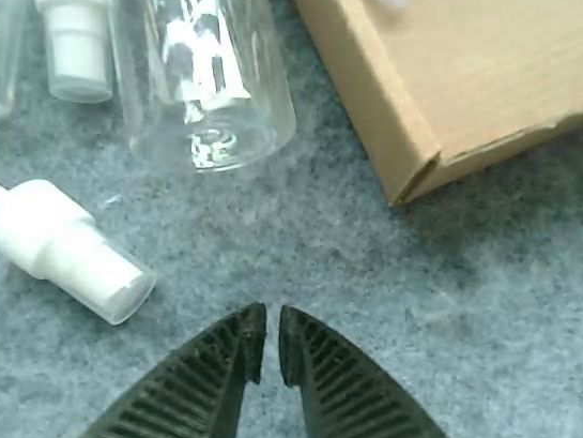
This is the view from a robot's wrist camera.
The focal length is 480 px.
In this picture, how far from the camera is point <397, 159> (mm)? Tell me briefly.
Relative to the camera, point <397, 159> sits at a depth of 112 mm.

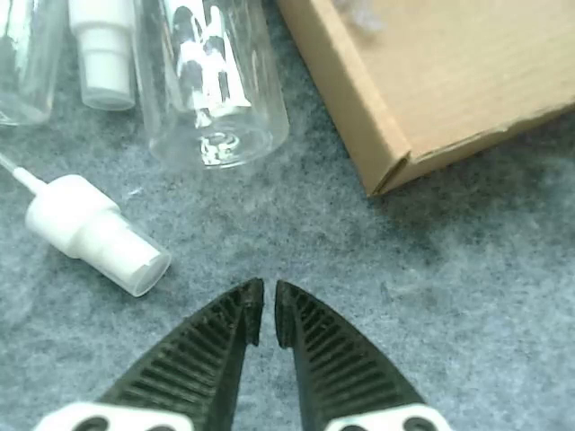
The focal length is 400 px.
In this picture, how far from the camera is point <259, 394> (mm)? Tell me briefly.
Relative to the camera, point <259, 394> sits at a depth of 134 mm.

